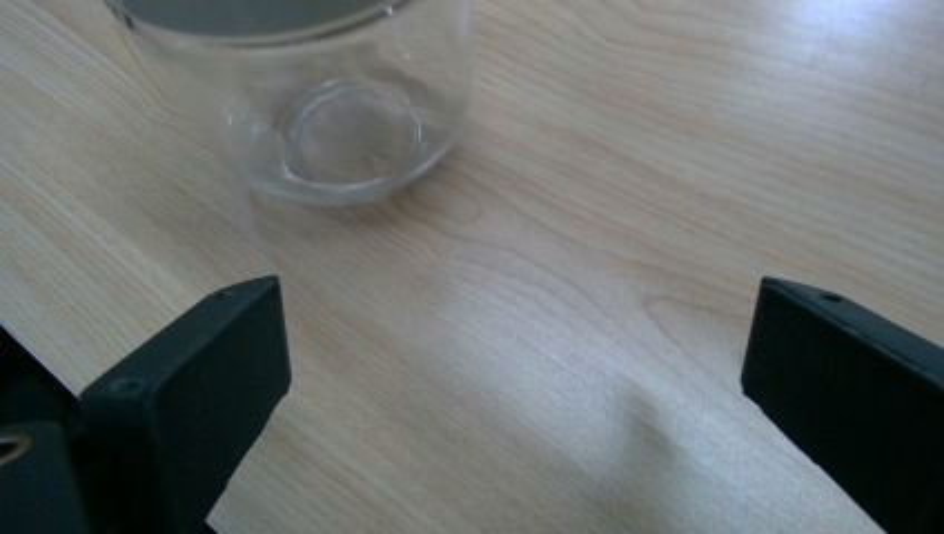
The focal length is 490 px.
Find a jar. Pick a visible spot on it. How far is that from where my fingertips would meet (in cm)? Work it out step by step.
Where the fingertips would meet: pixel (509, 294), depth ≈ 11.2 cm
Jar: pixel (312, 121), depth ≈ 16.2 cm
Ahead = object depth - fingertip depth = 16.2 - 11.2 = 5.0 cm
Right of the fingertips ≈ -6.2 cm
Down from the fingertips ≈ -5.5 cm
Distance = √(ahead² + right² + down²) = √(5.0² + (-6.2)² + (-5.5)²) = 9.7 cm
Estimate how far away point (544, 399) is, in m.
0.122
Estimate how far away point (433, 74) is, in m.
0.171
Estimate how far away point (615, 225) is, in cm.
14.5
